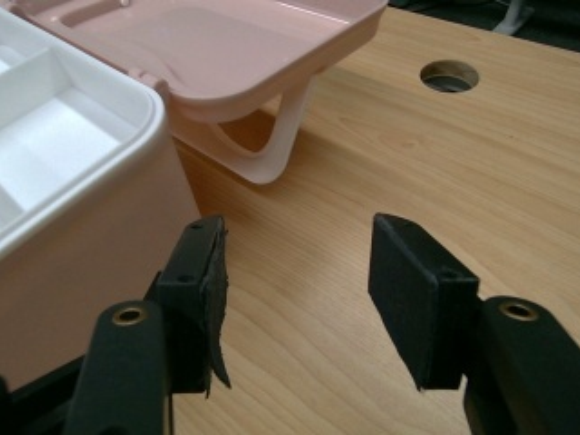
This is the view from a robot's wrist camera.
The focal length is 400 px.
- Where along the depth axis is the box @ column 64, row 263, counting from the camera? Answer in mm.
- 143 mm
- Where along the depth axis is the spot at pixel column 564, row 285, counting from the camera? Answer in mm.
- 239 mm
- Where along the depth axis is the spot at pixel column 303, row 316, counting from the camera? Answer in mm.
- 238 mm
- Where along the depth axis is the spot at pixel column 388, row 95, counting from the camera? Answer in mm.
- 353 mm
- Where along the depth axis is the spot at pixel column 183, row 194, counting from the camera? Answer in mm.
- 184 mm
- Where along the depth axis is the spot at pixel column 198, row 263, counting from the camera? Answer in mm.
- 78 mm
